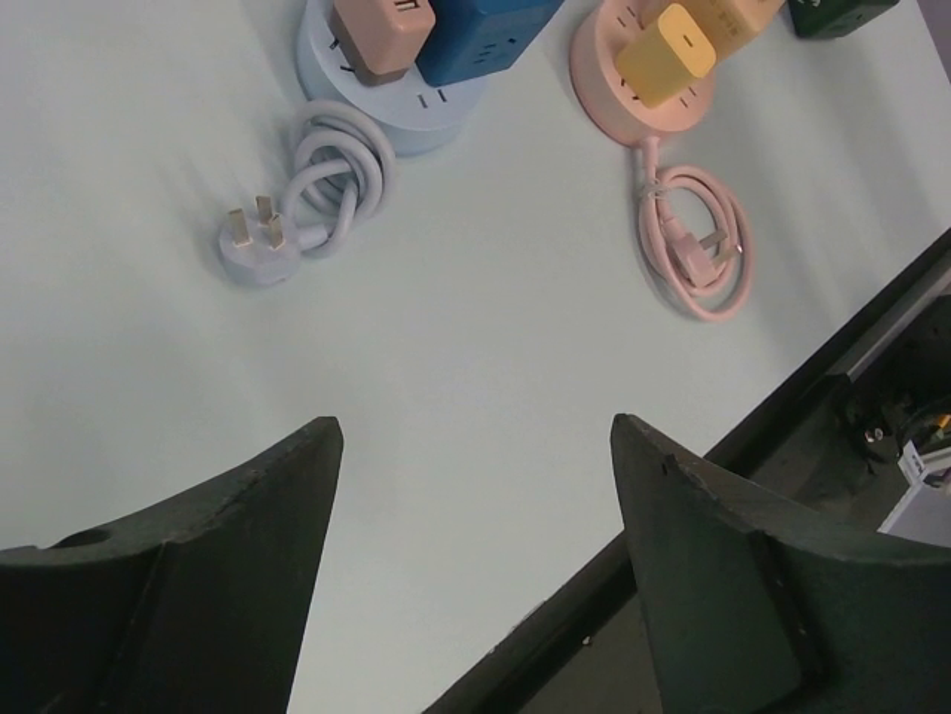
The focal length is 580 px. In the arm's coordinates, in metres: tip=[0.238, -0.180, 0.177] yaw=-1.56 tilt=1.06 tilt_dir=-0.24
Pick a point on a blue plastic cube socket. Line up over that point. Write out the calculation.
Blue plastic cube socket: at (480, 36)
Going straight down, the gripper lands at: (346, 429)
Offset right in the picture: about 0.044 m
Offset up in the picture: about 0.186 m
Picture right, in the arm's axes = (cos(yaw), sin(yaw)) = (cos(-1.56), sin(-1.56)) = (0.011, -1.000)
Picture up, in the arm's axes = (-sin(yaw), cos(yaw)) = (1.000, 0.011)
Move = offset right * picture right + offset up * picture up = 0.044 * (0.011, -1.000) + 0.186 * (1.000, 0.011) = (0.186, -0.042) m
New position = tip + move = (0.238, -0.180) + (0.186, -0.042) = (0.424, -0.222) m
Distance to move = sqrt(0.186^2 + (-0.042)^2) = 0.191 m
Lined up to begin with (within 0.02 m)? 0.191 >= 0.02, so no
